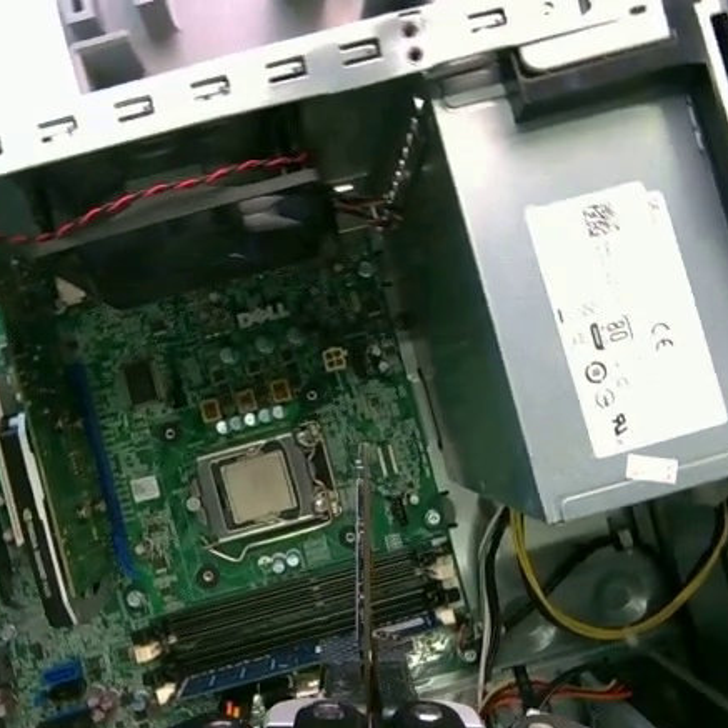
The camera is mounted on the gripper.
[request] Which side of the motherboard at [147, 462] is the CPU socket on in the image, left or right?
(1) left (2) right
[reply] (2) right
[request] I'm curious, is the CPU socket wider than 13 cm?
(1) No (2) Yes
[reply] (1) No
